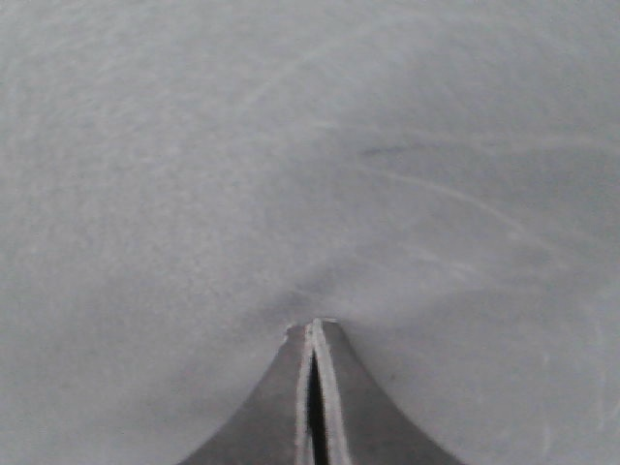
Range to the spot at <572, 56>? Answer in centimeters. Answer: About 9.1 centimeters from the camera.
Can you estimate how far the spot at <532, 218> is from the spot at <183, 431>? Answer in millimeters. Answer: My estimate is 100 millimeters.
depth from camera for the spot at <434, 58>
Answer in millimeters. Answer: Looks like 94 millimeters.
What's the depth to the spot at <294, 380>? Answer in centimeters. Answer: Maybe 8.4 centimeters.
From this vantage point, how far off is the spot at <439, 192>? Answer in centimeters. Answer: 10.1 centimeters.
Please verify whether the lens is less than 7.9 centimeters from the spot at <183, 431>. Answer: nope
